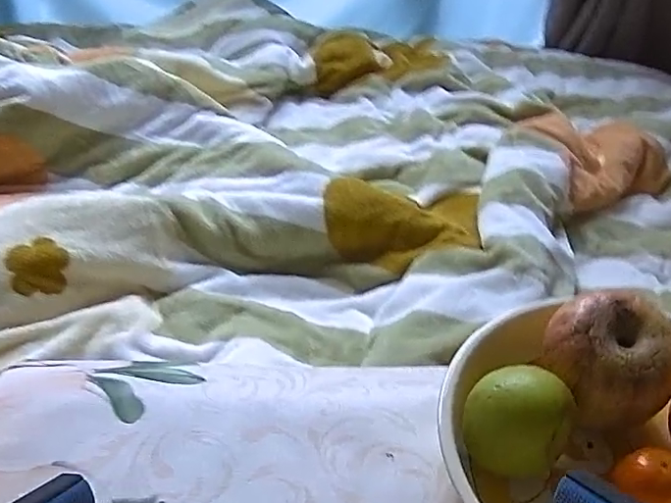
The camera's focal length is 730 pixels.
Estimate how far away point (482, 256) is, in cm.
66.6
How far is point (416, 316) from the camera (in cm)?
62.7
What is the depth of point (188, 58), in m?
1.006
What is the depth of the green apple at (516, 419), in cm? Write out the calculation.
Physical span ≈ 5.1 cm
Edges: (498, 475), (534, 366)
Span in the image = √((534 - 498)² + (475 - 366)²) = 115 px
Depth = focal length × physical span / span in the image = 730 × 5.1 / 115 = 32.4 cm
